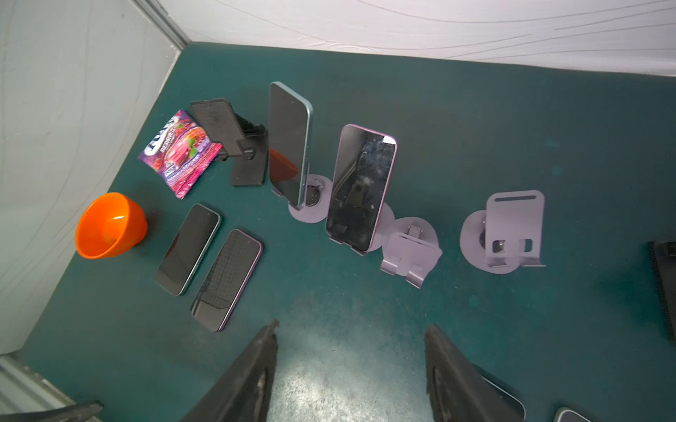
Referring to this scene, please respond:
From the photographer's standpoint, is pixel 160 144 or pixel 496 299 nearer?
pixel 496 299

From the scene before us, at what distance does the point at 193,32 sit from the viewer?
1.997 ft

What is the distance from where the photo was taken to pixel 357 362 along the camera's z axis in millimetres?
330

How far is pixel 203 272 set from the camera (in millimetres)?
420

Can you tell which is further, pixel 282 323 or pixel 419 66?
pixel 419 66

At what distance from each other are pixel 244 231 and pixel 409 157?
12.40 inches

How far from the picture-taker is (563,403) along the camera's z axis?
0.903 ft

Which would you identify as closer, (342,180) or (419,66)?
(342,180)

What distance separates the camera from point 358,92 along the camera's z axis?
0.467 metres

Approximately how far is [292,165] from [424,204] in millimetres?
208

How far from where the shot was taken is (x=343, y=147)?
286 millimetres

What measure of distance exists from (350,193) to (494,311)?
0.790 ft

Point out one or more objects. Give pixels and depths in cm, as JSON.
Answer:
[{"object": "purple-edged black phone", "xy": [360, 186], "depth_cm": 29.3}]

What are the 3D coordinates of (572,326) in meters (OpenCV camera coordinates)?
(0.276, 0.144, 0.294)

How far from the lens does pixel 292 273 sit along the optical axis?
1.269 feet

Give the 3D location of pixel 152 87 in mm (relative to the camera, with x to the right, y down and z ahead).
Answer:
(-497, -275, 597)

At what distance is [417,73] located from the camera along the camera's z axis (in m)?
0.452

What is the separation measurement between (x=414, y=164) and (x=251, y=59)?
45.4cm
